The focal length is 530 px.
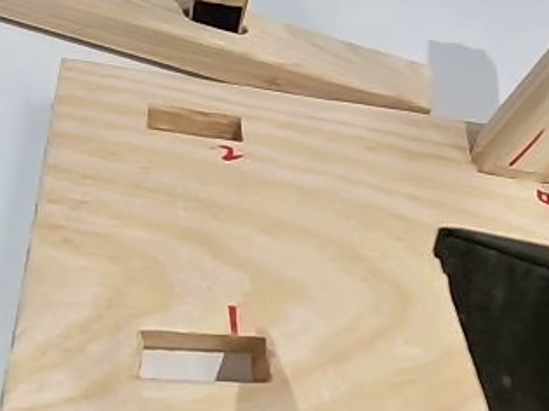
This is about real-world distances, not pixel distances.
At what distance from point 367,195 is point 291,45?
81 mm

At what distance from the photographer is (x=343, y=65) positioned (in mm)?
239

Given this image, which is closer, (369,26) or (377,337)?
(377,337)

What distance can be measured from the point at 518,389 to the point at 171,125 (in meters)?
0.145

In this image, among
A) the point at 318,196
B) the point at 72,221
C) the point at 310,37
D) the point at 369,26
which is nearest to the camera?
the point at 72,221

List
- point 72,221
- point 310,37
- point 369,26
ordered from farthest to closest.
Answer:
point 369,26 → point 310,37 → point 72,221

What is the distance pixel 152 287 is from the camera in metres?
0.146

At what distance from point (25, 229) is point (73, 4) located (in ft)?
0.349

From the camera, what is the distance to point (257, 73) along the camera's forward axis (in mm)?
229

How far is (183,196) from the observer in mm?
168

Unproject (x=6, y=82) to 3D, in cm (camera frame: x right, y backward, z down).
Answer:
(-10.8, -20.0, -5.0)

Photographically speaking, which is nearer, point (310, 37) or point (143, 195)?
point (143, 195)

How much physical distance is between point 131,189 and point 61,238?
0.091 ft

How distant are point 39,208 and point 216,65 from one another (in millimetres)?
110

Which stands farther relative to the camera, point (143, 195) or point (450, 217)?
point (450, 217)

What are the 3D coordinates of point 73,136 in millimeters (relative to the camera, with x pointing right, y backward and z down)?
(-66, -167, -23)

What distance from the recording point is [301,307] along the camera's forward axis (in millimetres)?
159

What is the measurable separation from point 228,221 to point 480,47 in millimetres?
235

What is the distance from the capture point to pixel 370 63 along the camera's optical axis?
246mm

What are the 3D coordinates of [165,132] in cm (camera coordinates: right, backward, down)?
(-3.8, -18.2, -2.6)

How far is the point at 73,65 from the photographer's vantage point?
0.609 feet

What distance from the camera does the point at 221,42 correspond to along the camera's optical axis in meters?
0.222

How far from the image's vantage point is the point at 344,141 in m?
0.209
